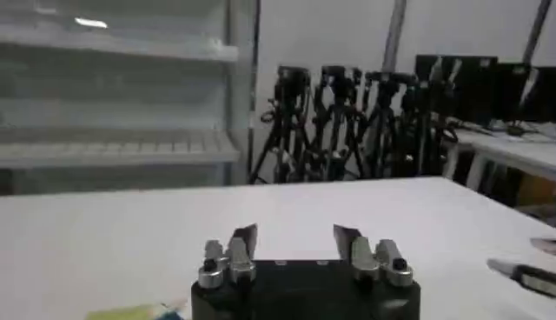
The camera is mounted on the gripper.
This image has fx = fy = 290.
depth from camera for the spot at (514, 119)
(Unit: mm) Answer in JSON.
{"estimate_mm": 1678}
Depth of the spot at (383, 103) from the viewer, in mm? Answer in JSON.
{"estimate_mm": 1468}
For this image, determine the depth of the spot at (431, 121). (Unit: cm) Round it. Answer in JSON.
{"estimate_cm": 152}
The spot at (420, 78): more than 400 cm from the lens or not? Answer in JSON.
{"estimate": false}
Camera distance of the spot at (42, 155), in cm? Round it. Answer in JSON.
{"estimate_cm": 90}
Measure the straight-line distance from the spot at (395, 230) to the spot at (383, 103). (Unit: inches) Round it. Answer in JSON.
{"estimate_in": 43}
